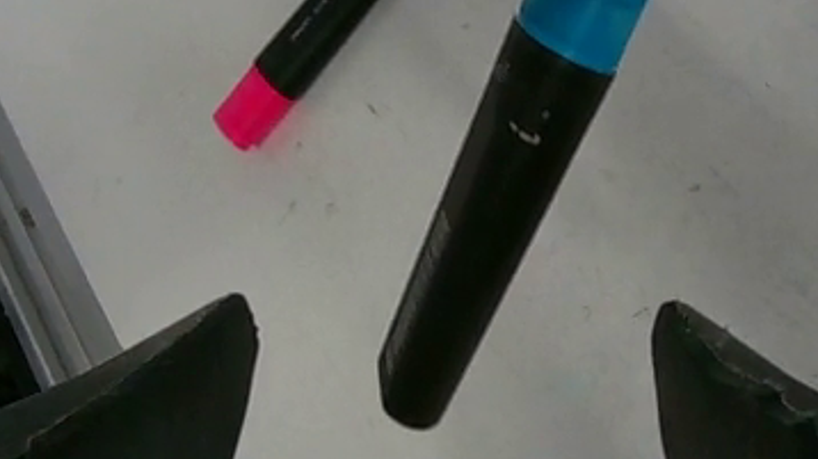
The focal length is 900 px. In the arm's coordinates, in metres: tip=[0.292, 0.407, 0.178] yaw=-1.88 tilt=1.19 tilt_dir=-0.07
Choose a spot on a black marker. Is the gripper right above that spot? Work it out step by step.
Black marker: at (485, 211)
Where the gripper would land: (451, 323)
Offset right in the image ≈ 0.012 m
Offset up in the image ≈ 0.016 m
Image right, in the arm's axes = (cos(yaw), sin(yaw)) = (cos(-1.88), sin(-1.88)) = (-0.304, -0.953)
Image up, in the arm's axes = (-sin(yaw), cos(yaw)) = (0.953, -0.304)
Move = offset right * image right + offset up * image up = 0.012 * (-0.304, -0.953) + 0.016 * (0.953, -0.304) = (0.012, -0.016) m
Goal = tip + move = (0.292, 0.407) + (0.012, -0.016) = (0.304, 0.391) m
Distance to move = sqrt(0.012^2 + (-0.016)^2) = 0.02000 m
Lined up (within 0.02 m)? 0.02000 >= 0.02, so no
